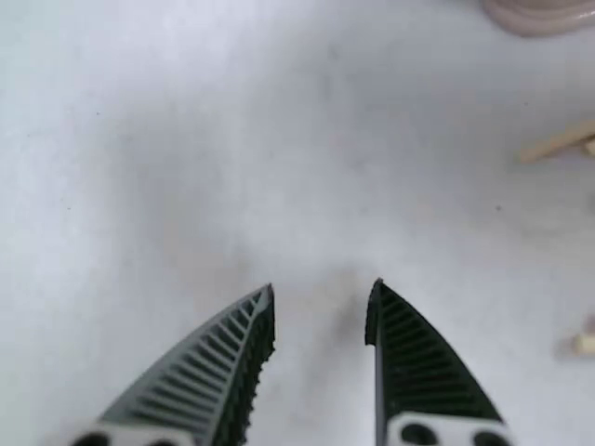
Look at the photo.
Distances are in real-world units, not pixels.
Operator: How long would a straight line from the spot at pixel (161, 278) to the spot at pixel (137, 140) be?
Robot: 6.7cm.
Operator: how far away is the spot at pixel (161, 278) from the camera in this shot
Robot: 19.5cm.
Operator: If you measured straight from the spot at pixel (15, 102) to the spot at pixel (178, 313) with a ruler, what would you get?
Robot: 14.9cm.
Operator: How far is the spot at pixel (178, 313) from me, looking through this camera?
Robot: 19.1cm.
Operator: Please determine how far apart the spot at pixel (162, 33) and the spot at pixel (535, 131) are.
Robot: 17.0cm.
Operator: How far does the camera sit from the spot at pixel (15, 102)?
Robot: 22.6cm.
